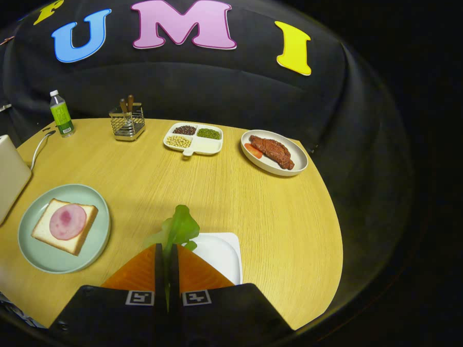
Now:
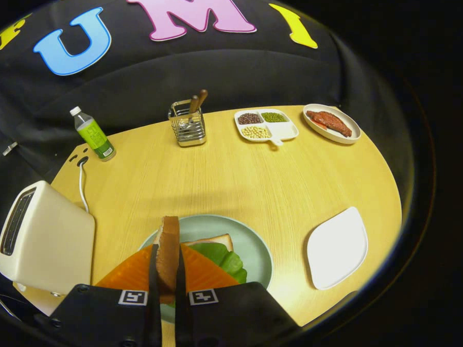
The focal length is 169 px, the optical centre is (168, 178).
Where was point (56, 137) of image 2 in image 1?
[41, 109]
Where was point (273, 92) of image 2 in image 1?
[232, 112]
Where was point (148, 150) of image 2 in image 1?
[94, 137]
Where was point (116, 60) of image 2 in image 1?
[102, 58]
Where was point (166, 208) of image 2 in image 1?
[75, 179]
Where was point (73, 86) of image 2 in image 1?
[66, 72]
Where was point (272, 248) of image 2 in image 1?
[121, 230]
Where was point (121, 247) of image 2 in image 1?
[36, 199]
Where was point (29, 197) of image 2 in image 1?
out of view
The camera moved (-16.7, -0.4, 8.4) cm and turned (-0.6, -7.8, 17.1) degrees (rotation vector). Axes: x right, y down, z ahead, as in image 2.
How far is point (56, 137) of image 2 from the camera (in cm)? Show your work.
Match in image 1: (41, 109)
Lens distortion: too large to triangulate
Estimated depth ≈ 72.5 cm
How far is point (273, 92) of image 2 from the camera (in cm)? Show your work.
Match in image 1: (232, 112)
Lens distortion: too large to triangulate
Estimated depth ≈ 47.2 cm
